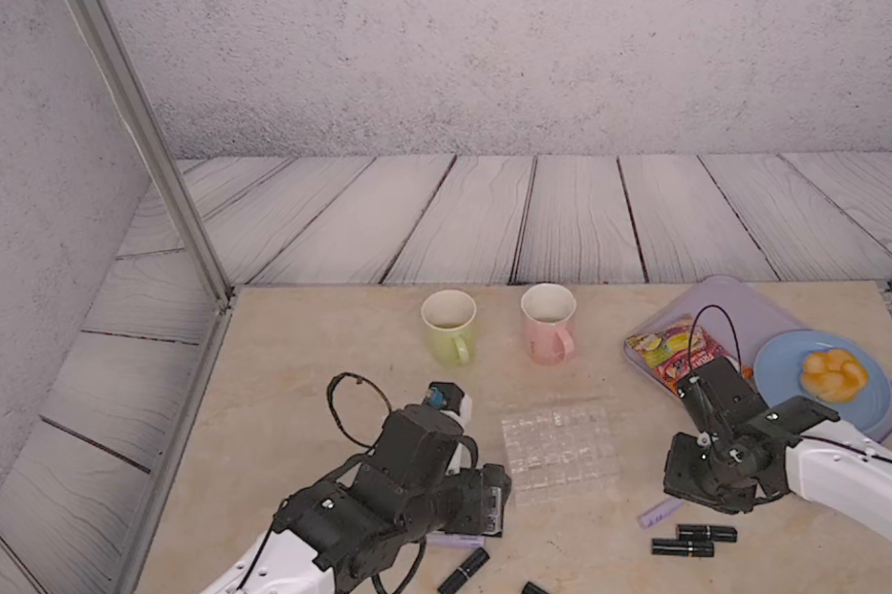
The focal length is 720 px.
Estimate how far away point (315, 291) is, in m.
1.250
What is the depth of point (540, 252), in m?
1.220
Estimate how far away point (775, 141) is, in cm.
106.0
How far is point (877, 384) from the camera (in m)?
1.075
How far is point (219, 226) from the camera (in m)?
1.175
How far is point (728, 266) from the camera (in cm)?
124.6
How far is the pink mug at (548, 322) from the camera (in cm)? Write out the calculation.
Edges: (548, 281), (548, 364)
Real size ≈ 12.4 cm
Size in the image = 364 - 281 = 83 px
Distance from the camera = focal length * real size / size in the image = 720 * 12.4 / 83 = 107.6 cm
